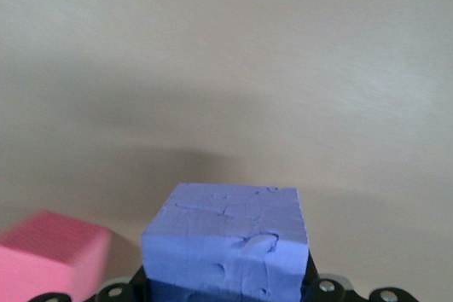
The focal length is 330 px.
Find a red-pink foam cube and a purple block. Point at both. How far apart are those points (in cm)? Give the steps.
Red-pink foam cube: pixel (53, 252), depth ≈ 23.0 cm
Purple block: pixel (226, 246), depth ≈ 11.9 cm
Gap across the image ≈ 13.8 cm
Depth gap = 23.0 - 11.9 = 11.1 cm
Total distance = sqrt(gap across the image^2 + depth gap^2) = sqrt(13.8^2 + 11.1^2) = 17.7 cm
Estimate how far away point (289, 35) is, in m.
0.259
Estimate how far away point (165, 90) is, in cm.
26.6
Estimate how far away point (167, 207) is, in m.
0.145
